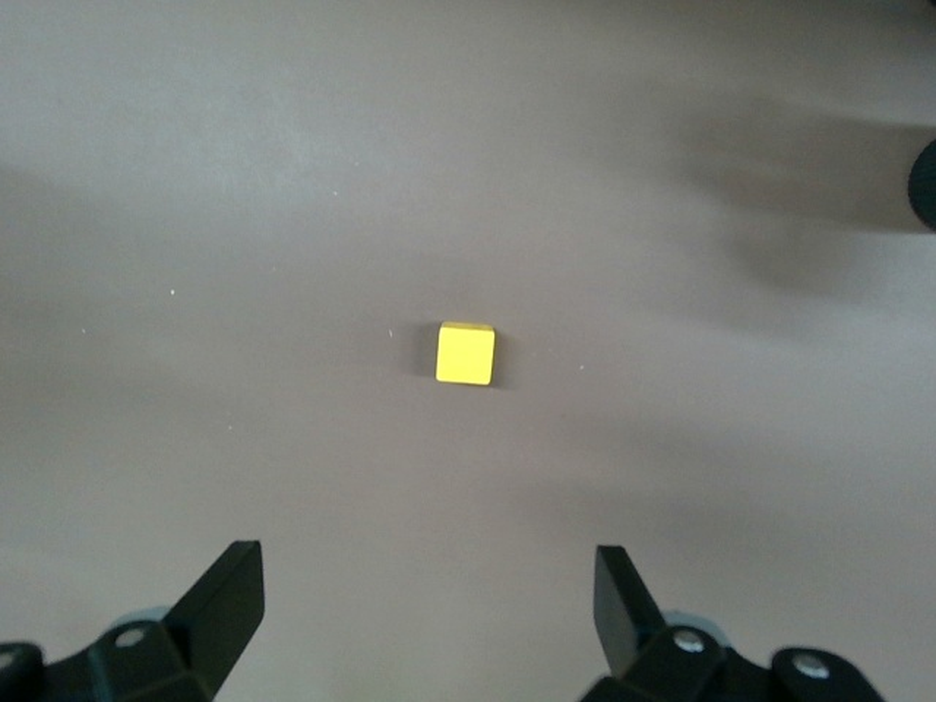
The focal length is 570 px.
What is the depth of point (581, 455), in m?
0.577
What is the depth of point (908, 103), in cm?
51.3
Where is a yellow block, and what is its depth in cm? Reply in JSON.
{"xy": [465, 344], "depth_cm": 51.7}
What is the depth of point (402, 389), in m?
0.571
